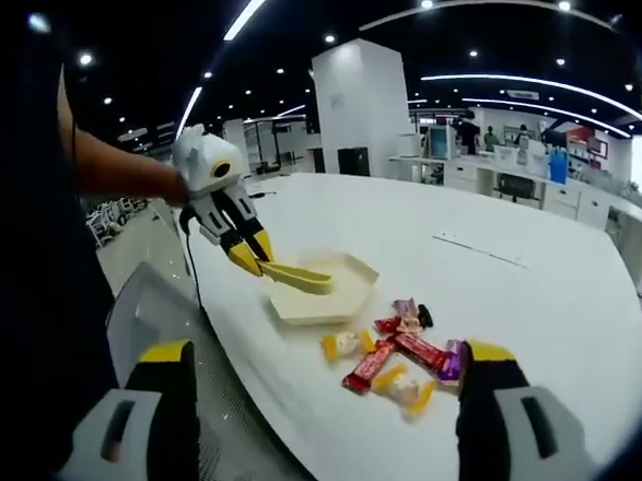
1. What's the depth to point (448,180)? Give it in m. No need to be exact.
Roughly 2.19 meters from the viewpoint.
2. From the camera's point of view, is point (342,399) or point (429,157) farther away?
It would be point (429,157).
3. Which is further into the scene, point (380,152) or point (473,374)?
Point (380,152), I'd say.
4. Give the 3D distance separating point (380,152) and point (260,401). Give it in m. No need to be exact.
~3.21 meters
